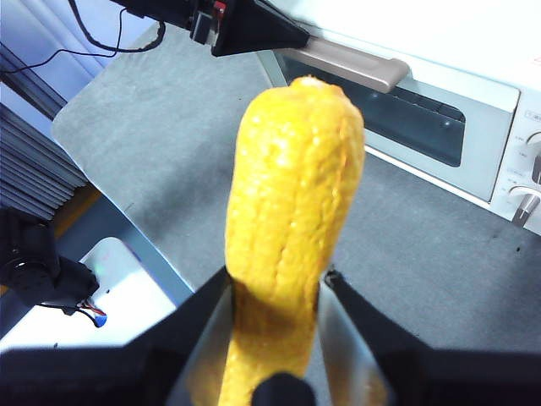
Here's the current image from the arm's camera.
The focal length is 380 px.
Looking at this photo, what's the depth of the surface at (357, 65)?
0.304m
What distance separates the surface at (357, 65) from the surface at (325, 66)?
0.030m
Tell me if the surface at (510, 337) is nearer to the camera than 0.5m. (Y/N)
Y
